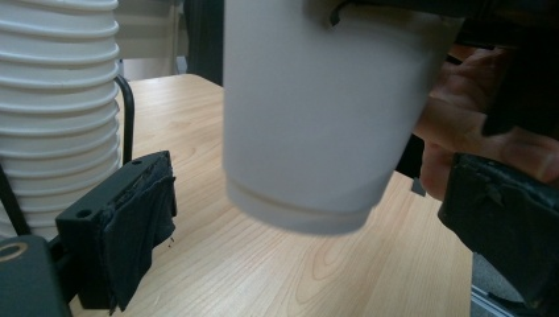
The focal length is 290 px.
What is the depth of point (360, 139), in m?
0.080
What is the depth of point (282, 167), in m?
0.085
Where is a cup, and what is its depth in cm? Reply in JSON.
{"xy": [327, 91], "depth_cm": 7.2}
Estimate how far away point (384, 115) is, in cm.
7.8
